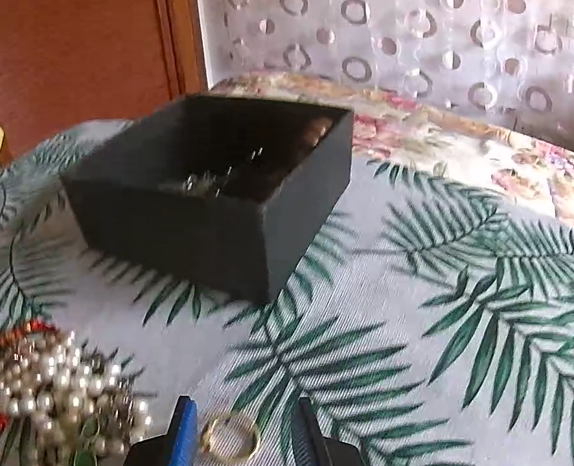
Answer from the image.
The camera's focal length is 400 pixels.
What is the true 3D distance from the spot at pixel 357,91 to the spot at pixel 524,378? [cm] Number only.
135.8
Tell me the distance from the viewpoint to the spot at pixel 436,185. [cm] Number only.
27.9
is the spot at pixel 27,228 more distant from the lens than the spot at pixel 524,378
yes
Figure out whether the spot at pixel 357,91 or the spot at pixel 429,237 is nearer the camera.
spot at pixel 429,237
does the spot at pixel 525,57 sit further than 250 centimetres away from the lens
no
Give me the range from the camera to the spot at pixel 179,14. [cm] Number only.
132.3
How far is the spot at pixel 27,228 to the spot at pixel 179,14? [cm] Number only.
136.9
